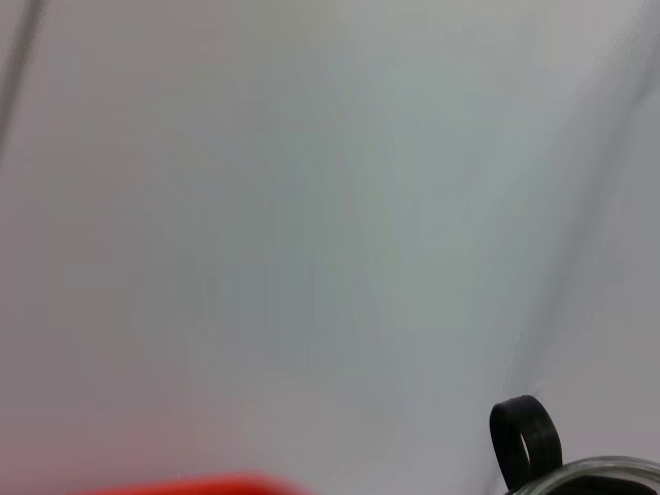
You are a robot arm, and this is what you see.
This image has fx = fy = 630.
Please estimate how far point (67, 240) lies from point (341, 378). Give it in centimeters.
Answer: Looks like 29.3 centimeters.
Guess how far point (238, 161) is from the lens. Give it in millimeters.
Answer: I'd say 371 millimeters.
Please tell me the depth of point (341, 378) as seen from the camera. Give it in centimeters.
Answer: Around 53.9 centimeters.
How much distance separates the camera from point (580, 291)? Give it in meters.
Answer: Its depth is about 0.871 meters.
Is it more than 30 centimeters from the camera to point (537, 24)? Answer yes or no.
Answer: yes
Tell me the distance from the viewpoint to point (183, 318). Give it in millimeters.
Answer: 379 millimeters from the camera.
